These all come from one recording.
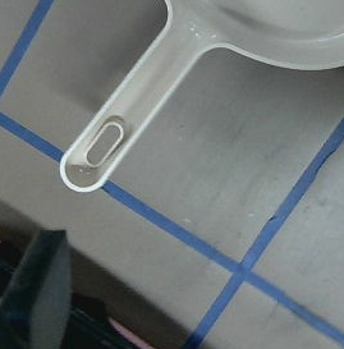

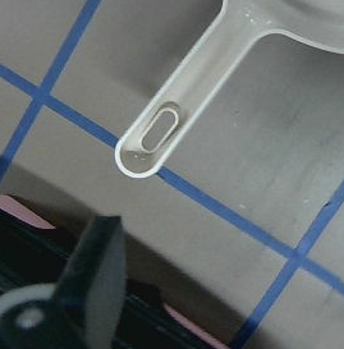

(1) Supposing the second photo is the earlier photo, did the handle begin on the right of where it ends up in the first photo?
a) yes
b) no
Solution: a)
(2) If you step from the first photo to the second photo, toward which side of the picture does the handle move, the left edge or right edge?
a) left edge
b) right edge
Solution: b)
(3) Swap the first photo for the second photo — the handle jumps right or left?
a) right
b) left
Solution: a)
